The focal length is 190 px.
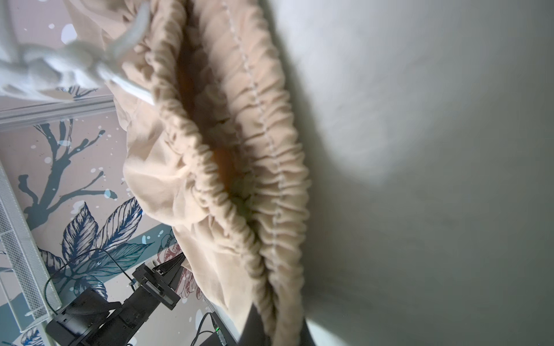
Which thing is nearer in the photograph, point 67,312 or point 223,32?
point 223,32

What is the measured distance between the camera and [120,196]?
690mm

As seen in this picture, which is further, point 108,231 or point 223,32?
point 108,231

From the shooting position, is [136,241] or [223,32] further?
[136,241]

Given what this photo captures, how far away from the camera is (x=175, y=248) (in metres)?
0.733

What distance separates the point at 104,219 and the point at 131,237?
101mm

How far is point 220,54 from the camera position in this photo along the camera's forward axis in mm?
55

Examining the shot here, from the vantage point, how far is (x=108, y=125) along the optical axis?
0.717 m

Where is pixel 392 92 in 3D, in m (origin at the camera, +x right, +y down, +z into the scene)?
(0.020, -0.013, 0.034)

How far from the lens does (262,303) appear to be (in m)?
0.069

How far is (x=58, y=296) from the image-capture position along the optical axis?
568 millimetres

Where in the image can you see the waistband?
[270, 179]

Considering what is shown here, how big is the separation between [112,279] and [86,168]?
0.361 meters

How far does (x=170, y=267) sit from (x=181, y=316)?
0.390 m

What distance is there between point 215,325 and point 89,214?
20.97 inches

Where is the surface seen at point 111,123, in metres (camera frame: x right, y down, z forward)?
(-0.614, -0.162, 0.723)

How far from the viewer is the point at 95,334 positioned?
14.03 inches

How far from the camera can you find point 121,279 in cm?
64.3
